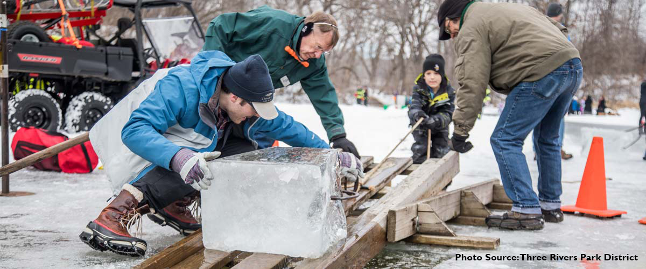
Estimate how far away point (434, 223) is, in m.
3.061
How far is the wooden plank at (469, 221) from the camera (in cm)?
365.2
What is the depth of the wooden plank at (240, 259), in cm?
252.3
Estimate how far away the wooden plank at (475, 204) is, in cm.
369.5
